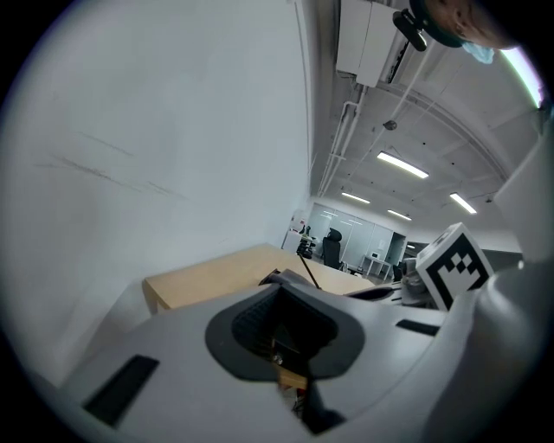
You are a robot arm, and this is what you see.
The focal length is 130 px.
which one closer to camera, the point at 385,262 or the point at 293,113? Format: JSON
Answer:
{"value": "point at 293,113"}
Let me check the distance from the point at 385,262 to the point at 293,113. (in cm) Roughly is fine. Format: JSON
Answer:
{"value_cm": 577}
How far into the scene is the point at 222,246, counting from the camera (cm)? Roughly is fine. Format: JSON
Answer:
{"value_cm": 54}
